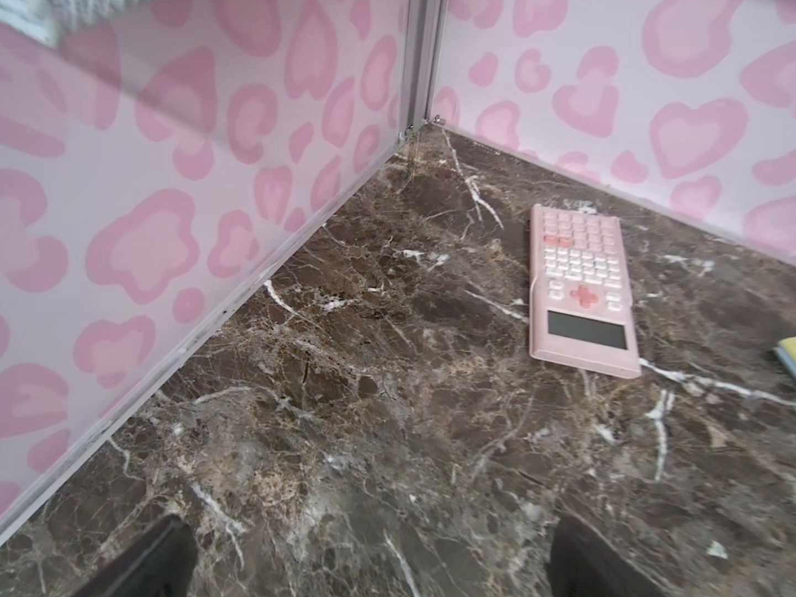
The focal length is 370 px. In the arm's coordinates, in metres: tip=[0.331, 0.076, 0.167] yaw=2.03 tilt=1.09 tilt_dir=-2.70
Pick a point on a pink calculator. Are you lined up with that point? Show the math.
Pink calculator: at (581, 292)
Going straight down, the gripper lands at: (366, 574)
Offset right in the picture ~ 0.181 m
Offset up in the picture ~ 0.185 m
Picture right, in the arm's axes = (cos(yaw), sin(yaw)) = (cos(2.03), sin(2.03)) = (-0.443, 0.896)
Picture up, in the arm's axes = (-sin(yaw), cos(yaw)) = (-0.896, -0.443)
Move = offset right * picture right + offset up * picture up = 0.181 * (-0.443, 0.896) + 0.185 * (-0.896, -0.443) = (-0.246, 0.080) m
Target = tip + move = (0.331, 0.076) + (-0.246, 0.080) = (0.085, 0.156) m
Distance to move = sqrt((-0.246)**2 + 0.080**2) = 0.259 m
Lined up (within 0.02 m)? 0.259 >= 0.02, so no
